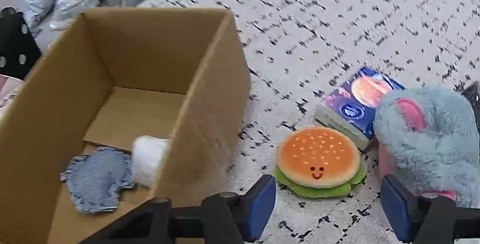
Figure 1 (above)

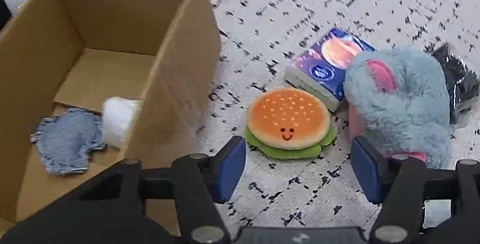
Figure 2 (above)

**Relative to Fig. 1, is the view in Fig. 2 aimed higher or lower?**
lower

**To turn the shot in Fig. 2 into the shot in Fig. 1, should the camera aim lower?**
no

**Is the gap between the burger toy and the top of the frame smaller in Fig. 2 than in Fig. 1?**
yes

